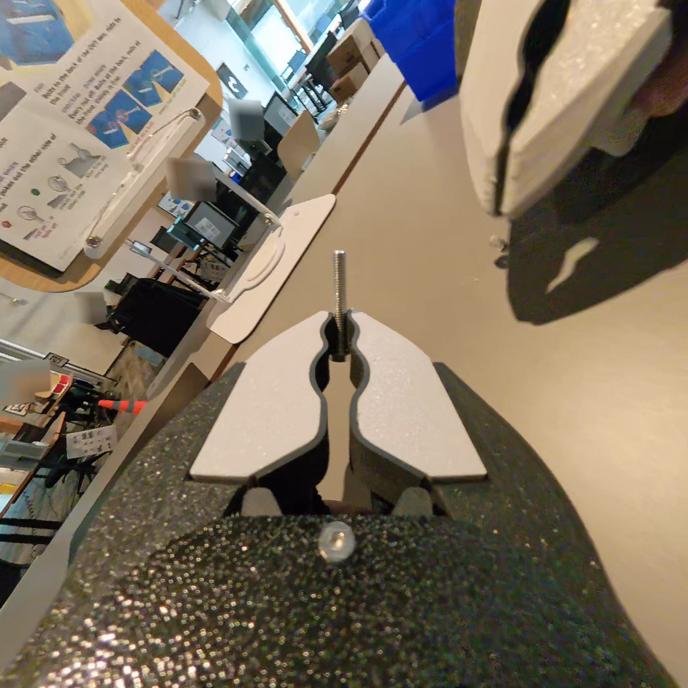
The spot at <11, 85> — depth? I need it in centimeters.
It's roughly 28.2 centimeters from the lens.
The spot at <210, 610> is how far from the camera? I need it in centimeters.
That's 4.3 centimeters.
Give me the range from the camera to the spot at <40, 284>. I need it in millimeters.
The spot at <40, 284> sits about 310 millimeters away.
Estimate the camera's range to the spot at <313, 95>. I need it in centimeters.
I'd estimate 471.8 centimeters.
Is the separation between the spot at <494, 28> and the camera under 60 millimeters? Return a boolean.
false
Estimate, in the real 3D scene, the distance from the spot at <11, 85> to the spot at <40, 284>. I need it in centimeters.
Estimated: 19.2 centimeters.
